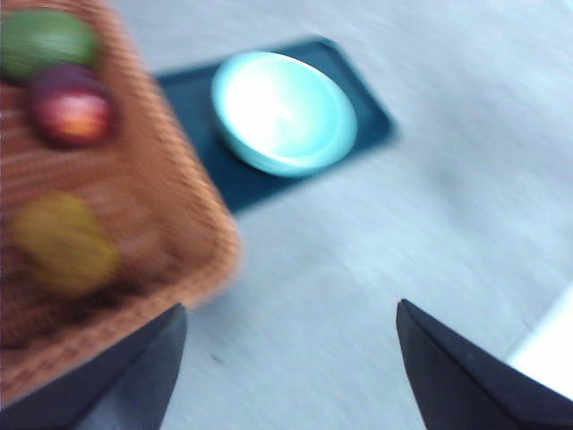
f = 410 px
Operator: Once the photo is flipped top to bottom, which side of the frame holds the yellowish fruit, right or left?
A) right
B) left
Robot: B) left
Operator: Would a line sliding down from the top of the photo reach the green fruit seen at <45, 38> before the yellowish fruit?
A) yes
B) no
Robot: A) yes
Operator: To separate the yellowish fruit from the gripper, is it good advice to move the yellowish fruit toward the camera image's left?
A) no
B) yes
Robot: B) yes
